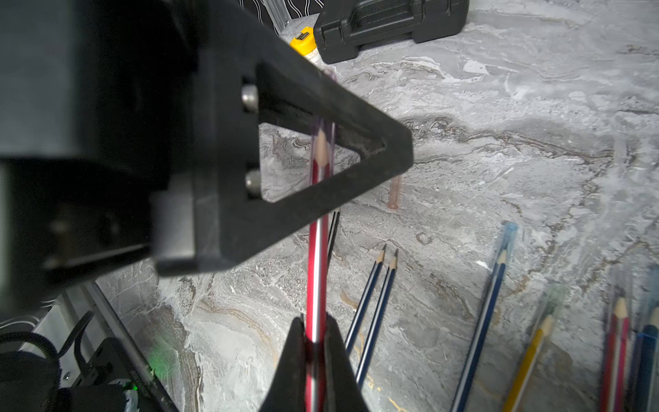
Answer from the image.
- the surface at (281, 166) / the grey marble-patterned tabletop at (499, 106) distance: 0.283 m
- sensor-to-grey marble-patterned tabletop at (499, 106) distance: 0.259 m
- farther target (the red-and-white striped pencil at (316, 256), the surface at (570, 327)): the surface at (570, 327)
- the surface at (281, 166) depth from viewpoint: 0.354 m
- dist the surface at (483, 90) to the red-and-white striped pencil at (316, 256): 0.315 m
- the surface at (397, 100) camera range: 0.326 m
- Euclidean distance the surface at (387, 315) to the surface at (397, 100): 0.263 m
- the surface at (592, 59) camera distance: 0.245 m
